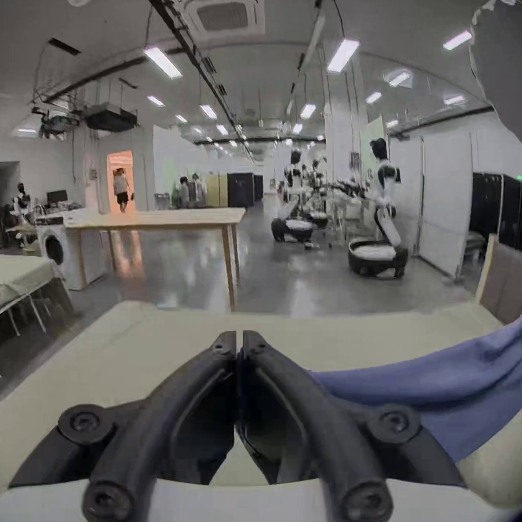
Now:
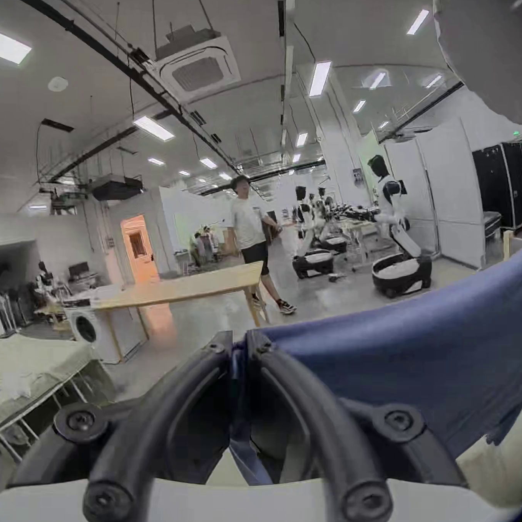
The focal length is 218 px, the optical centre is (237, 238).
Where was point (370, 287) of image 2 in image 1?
[343, 264]
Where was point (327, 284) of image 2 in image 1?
[302, 251]
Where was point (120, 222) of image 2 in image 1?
[107, 155]
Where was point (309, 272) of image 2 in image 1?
[286, 237]
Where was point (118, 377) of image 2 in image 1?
[79, 302]
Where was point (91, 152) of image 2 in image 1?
[92, 77]
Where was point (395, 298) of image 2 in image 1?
[368, 279]
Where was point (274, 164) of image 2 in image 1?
[273, 130]
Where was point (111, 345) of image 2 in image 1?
[77, 270]
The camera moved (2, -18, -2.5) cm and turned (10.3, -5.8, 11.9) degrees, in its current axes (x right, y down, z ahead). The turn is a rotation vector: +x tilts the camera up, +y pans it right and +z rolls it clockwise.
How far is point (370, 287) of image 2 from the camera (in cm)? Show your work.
In image 1: (343, 264)
Lens distortion: too large to triangulate
Depth: about 244.3 cm
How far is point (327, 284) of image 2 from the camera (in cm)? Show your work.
In image 1: (302, 251)
Lens distortion: too large to triangulate
Depth: about 308.8 cm
